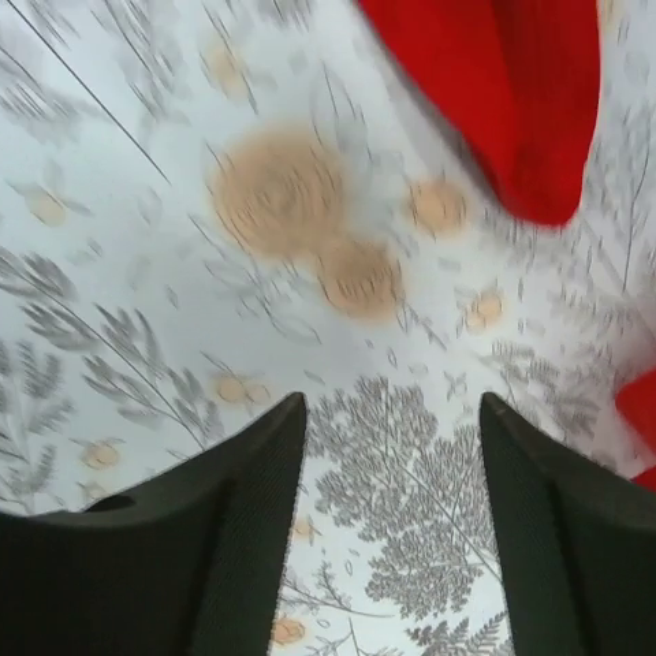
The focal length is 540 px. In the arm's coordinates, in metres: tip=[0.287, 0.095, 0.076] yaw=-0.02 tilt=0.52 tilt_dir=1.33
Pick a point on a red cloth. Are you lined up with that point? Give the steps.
Red cloth: pixel (507, 69)
Spot straight below the gripper: (372, 323)
Error right in the image ~ 0.044 m
Error up in the image ~ 0.090 m
Image right, in the arm's axes = (cos(yaw), sin(yaw)) = (cos(-0.02), sin(-0.02)) = (1.000, -0.020)
Image up, in the arm's axes = (-sin(yaw), cos(yaw)) = (0.020, 1.000)
Move = error right * image right + error up * image up = 0.044 * (1.000, -0.020) + 0.090 * (0.020, 1.000) = (0.046, 0.089) m
Target = tip + move = (0.287, 0.095) + (0.046, 0.089) = (0.333, 0.184) m
Distance to move = sqrt(0.046**2 + 0.089**2) = 0.100 m
Lined up (within 0.02 m)? 0.100 >= 0.02, so no
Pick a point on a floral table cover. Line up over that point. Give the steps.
Floral table cover: pixel (222, 215)
Spot straight below the gripper: (372, 323)
Error right in the image ~ -0.052 m
Error up in the image ~ 0.043 m
Image right, in the arm's axes = (cos(yaw), sin(yaw)) = (cos(-0.02), sin(-0.02)) = (1.000, -0.020)
Image up, in the arm's axes = (-sin(yaw), cos(yaw)) = (0.020, 1.000)
Move = error right * image right + error up * image up = -0.052 * (1.000, -0.020) + 0.043 * (0.020, 1.000) = (-0.051, 0.044) m
Target = tip + move = (0.287, 0.095) + (-0.051, 0.044) = (0.236, 0.139) m
Distance to move = sqrt((-0.051)**2 + 0.044**2) = 0.067 m
Lined up already (within 0.02 m)? 0.067 >= 0.02, so no
